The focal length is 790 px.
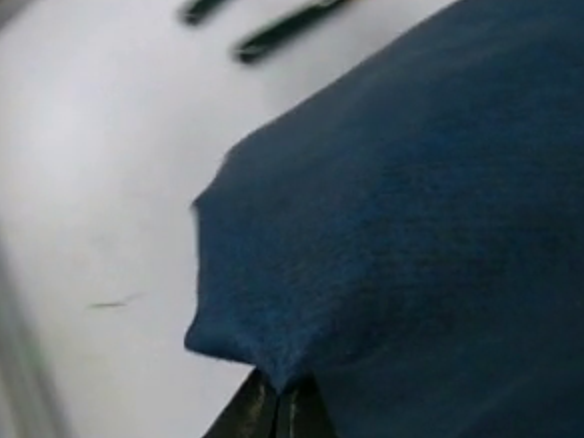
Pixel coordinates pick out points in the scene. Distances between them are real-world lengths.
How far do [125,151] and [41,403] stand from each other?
0.183m

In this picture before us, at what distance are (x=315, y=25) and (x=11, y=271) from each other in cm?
28.1

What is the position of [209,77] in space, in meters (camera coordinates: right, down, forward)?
(-0.055, -0.094, 0.536)

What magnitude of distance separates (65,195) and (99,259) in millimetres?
62

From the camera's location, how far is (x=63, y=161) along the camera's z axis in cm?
58.0

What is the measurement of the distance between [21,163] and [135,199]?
0.390 ft

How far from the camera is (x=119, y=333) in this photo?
1.695 ft

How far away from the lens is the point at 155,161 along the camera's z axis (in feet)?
1.768

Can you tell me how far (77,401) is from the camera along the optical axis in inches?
20.38

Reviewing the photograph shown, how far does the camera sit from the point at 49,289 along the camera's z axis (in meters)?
0.556

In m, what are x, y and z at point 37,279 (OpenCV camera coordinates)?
(-0.182, 0.043, 0.563)

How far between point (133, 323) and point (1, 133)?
210mm

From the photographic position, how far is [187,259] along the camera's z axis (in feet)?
1.661

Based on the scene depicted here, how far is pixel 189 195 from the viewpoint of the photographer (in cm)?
51.9

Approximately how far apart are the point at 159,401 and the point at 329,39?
250mm

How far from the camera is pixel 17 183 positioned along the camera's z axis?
59.8 cm

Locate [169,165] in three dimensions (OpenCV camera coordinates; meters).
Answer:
(-0.082, -0.035, 0.532)

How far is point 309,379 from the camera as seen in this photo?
0.127m
